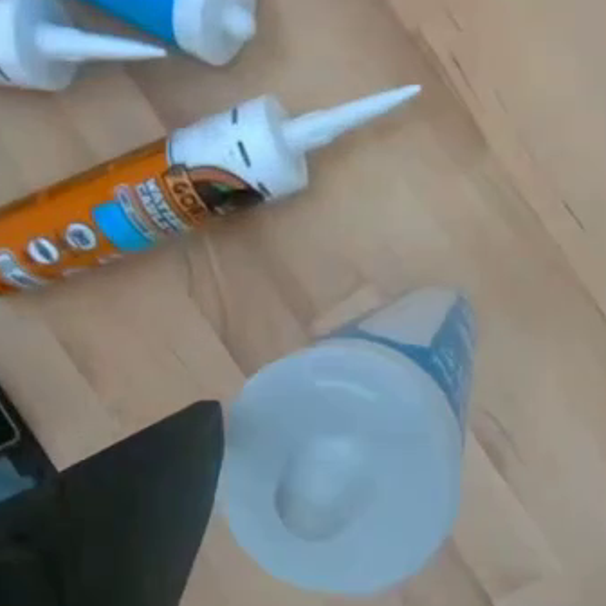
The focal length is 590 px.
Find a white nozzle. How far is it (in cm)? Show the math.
Location: (311, 130)
Endpoints: (287, 140), (419, 91)
Size in the image = sqrt((419 - 287)^2 + (140 - 91)^2) = 141 px
Actual size ≈ 6.8 cm
Distance from the camera = focal length * actual size / size in the image = 590 * 6.8 / 141 = 28.5 cm
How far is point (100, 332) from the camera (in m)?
0.358
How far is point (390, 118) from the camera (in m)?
0.306
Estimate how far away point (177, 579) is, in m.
0.086
